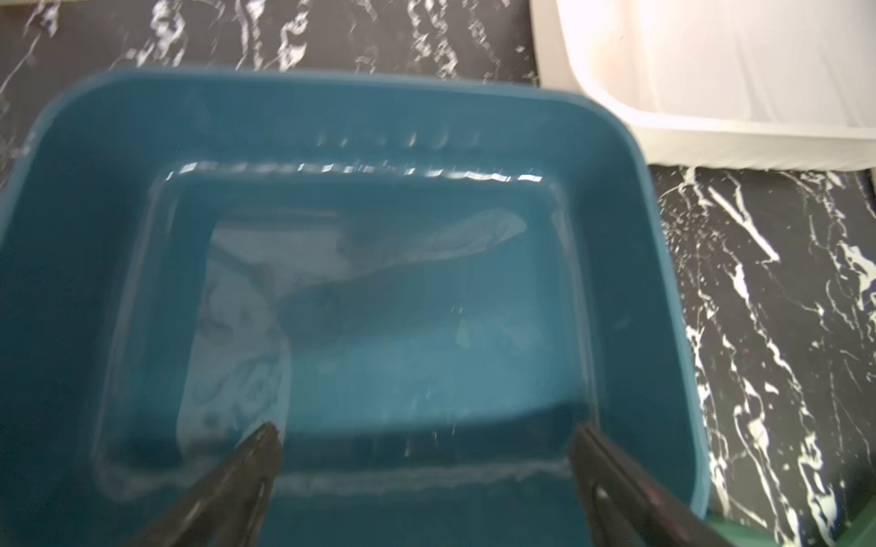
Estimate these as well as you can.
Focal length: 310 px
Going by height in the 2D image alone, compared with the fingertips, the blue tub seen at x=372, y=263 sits higher.
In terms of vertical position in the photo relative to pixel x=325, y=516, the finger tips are further up.
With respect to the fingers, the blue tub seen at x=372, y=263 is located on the left.
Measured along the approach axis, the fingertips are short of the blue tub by 5 inches.
